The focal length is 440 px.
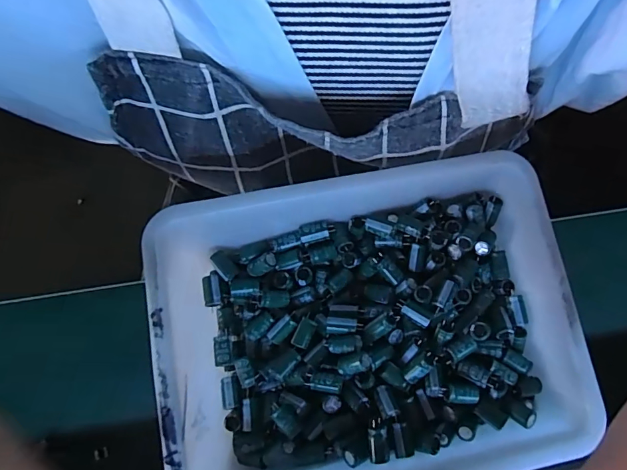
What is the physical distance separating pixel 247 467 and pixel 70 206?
2.593 ft

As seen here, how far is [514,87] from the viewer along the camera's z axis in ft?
0.628

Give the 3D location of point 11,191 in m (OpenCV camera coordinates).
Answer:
(-0.508, -0.073, 0.820)

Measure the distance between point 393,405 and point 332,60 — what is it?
0.174 m

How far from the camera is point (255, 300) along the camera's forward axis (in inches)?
10.04

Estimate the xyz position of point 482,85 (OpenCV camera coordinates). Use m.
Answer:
(0.078, -0.068, 0.192)

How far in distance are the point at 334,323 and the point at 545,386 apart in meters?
0.121

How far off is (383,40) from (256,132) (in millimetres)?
88

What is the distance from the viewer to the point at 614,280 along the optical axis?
0.289 m

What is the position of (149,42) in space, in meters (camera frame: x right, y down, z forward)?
(-0.070, -0.083, 0.202)

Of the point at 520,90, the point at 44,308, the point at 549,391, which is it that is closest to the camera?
the point at 520,90

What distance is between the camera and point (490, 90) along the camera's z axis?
193 millimetres

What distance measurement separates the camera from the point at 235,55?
0.666 feet

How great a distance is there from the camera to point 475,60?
0.602 ft

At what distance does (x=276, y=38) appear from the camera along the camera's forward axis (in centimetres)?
20.0

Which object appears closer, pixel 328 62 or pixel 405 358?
pixel 328 62

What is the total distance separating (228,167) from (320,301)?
0.096 m

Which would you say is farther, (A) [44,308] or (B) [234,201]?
(A) [44,308]

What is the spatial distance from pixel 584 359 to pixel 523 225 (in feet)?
0.248

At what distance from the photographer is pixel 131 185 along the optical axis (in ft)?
2.977

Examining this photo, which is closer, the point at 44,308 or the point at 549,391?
the point at 549,391

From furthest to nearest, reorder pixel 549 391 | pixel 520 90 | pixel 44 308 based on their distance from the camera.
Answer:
pixel 44 308 → pixel 549 391 → pixel 520 90

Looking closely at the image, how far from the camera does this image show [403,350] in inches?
9.27
